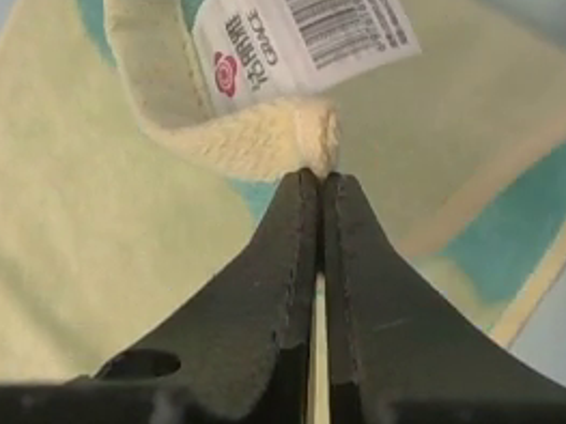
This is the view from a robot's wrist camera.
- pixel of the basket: can't see any basket
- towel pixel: (x=52, y=209)
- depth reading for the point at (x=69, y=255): 32.4 cm
